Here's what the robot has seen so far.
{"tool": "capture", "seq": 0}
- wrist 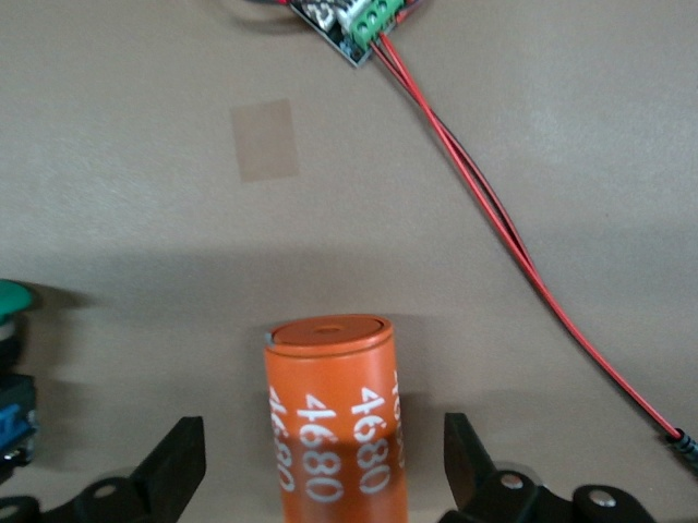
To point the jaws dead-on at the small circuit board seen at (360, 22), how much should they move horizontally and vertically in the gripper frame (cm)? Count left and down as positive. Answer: -1.3, -14.7
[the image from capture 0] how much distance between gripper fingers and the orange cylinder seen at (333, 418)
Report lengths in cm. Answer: 3.9
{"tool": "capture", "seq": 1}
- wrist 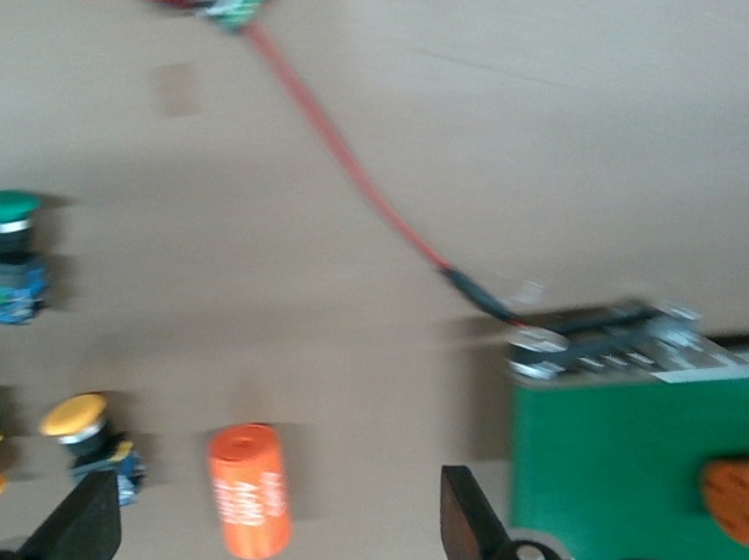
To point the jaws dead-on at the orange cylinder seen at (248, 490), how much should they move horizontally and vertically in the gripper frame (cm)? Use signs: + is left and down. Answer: 3.6, 9.6
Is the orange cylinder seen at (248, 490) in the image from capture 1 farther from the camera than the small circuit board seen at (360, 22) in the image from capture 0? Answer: Yes.
